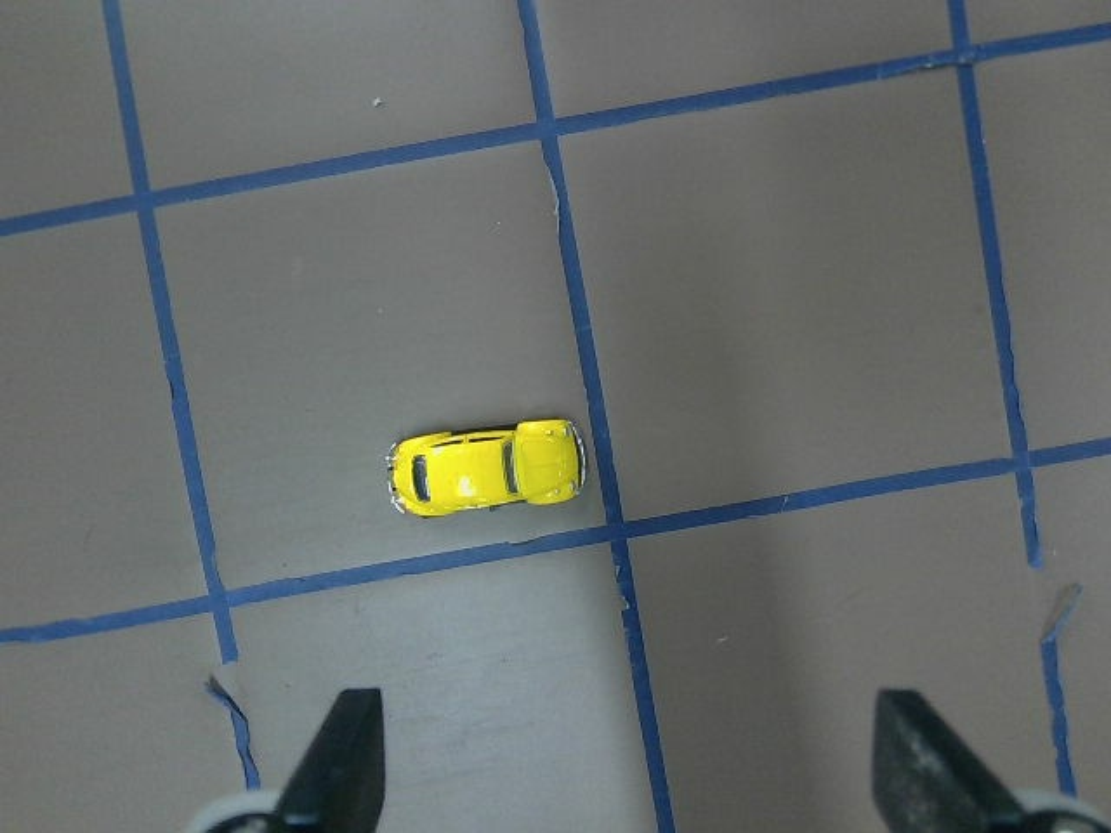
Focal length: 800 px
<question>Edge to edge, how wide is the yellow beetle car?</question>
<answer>approximately 42 millimetres</answer>
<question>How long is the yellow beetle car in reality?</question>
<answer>approximately 109 millimetres</answer>
